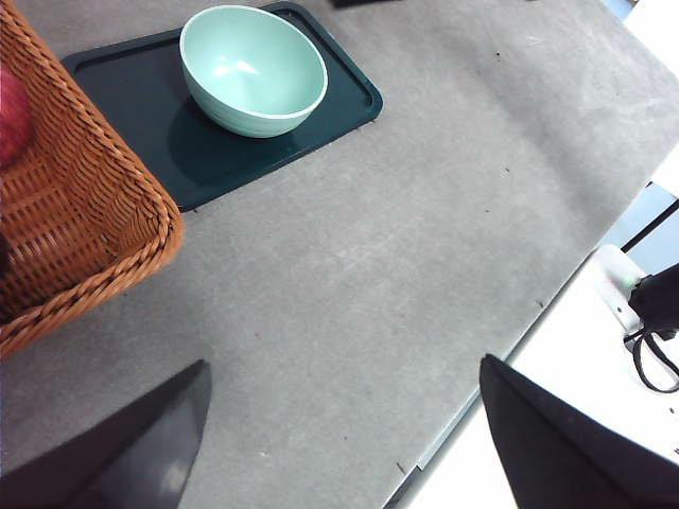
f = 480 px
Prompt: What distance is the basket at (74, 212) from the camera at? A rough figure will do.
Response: 33 centimetres.

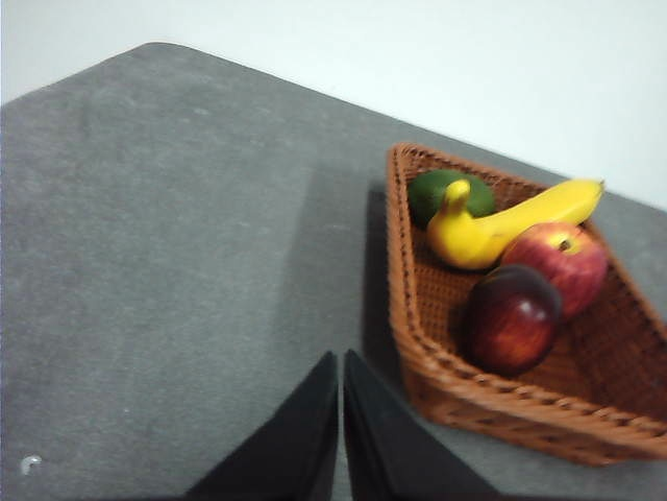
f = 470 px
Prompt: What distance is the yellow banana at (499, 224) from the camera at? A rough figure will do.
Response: 38 centimetres.

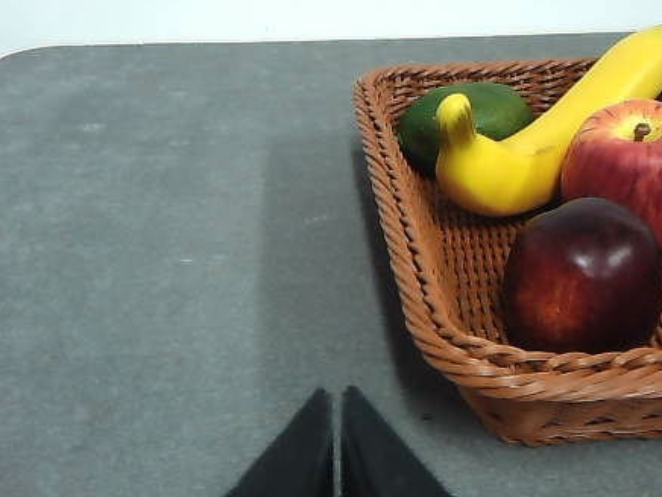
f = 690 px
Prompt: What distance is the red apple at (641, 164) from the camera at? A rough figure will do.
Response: 31 centimetres.

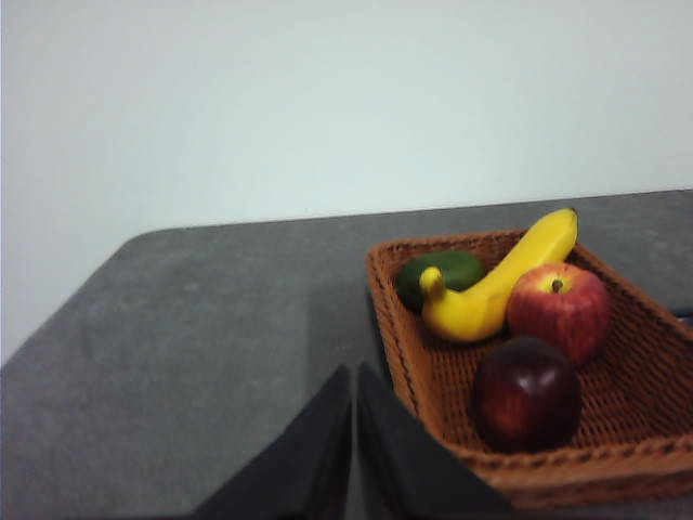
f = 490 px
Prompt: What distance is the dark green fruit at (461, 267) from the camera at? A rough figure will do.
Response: 42 centimetres.

